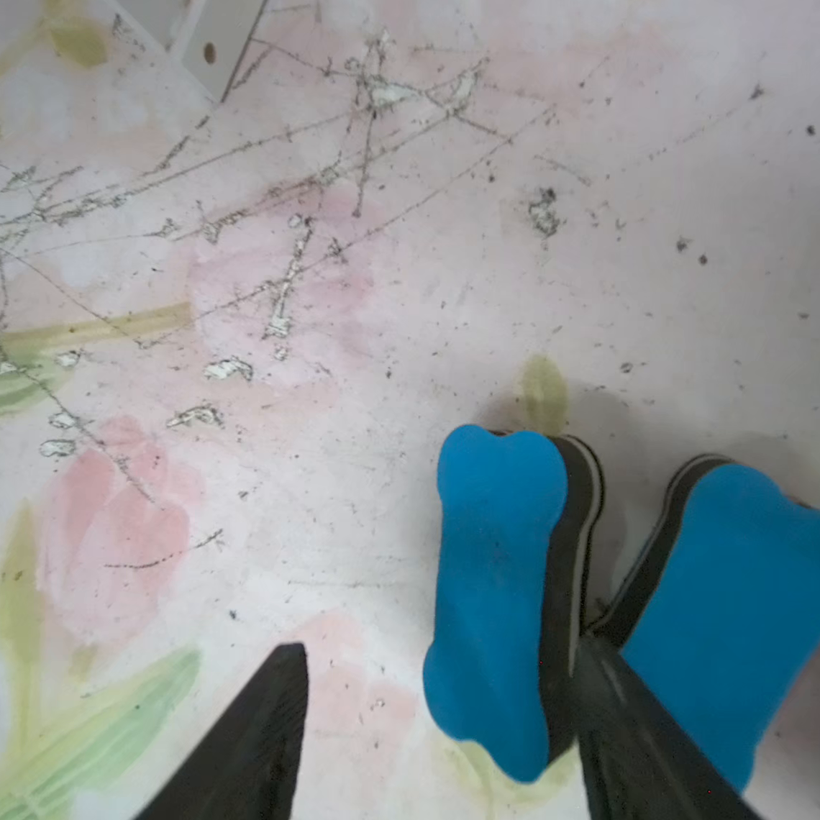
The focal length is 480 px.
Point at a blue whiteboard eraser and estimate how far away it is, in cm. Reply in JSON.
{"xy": [491, 606], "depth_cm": 11.3}
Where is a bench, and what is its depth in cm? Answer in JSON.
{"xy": [723, 230], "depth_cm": 13.2}
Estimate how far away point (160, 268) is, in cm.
16.9
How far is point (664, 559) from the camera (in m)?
0.115
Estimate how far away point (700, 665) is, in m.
0.110
